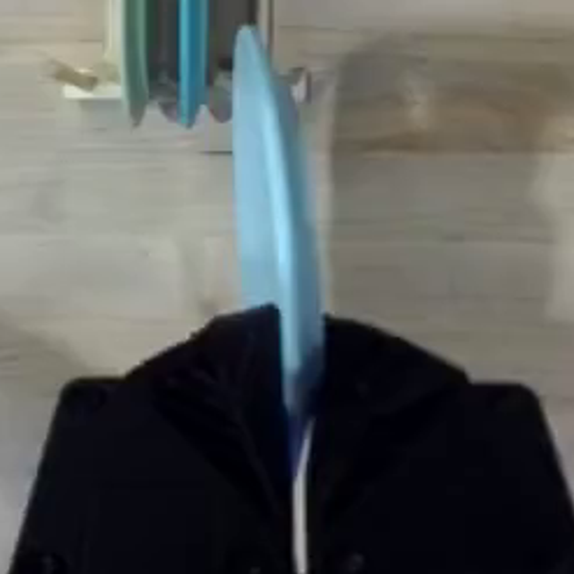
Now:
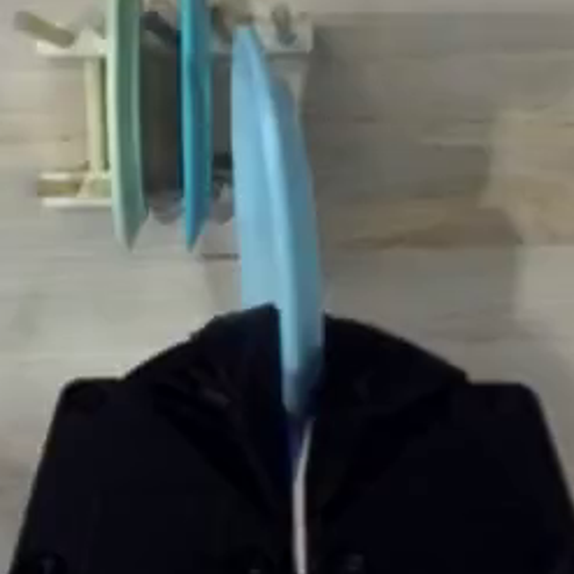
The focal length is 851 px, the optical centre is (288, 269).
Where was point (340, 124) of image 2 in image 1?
[333, 34]
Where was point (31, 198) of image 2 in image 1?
[53, 91]
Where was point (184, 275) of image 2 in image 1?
[189, 168]
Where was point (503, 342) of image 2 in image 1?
[471, 243]
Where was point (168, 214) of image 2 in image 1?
[174, 112]
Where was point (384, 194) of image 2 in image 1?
[371, 100]
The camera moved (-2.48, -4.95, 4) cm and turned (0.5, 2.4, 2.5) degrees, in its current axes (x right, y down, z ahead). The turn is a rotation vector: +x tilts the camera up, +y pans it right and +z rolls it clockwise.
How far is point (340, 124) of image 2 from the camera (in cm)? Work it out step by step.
Match in image 1: (333, 34)
Lens distortion: small
Without the rotation = (333, 34) rotated by (-0.5, -2.4, -2.5) degrees = (287, 41)
Shift in y = 41 − 124 = -83 px
Pixels from centre = 41 − 269 = -228 px
Depth = (focal length × move down − pixels from centre × move ahead) / shift = (851 × (-4.95) − (-228) × 4) / (-83) = (-4212.45 − (-912)) / (-83) = -3300.45 / (-83) = 39.8 cm
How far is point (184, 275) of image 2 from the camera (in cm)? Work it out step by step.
Match in image 1: (189, 168)
Lens distortion: small
Without the rotation = (189, 168) rotated by (-0.5, -2.4, -2.5) degrees = (149, 180)
Shift in y = 180 − 275 = -95 px
Pixels from centre = 180 − 269 = -89 px
Depth = (focal length × move down − pixels from centre × move ahead) / shift = (851 × (-4.95) − (-89) × 4) / (-95) = (-4212.45 − (-356)) / (-95) = -3856.45 / (-95) = 40.6 cm
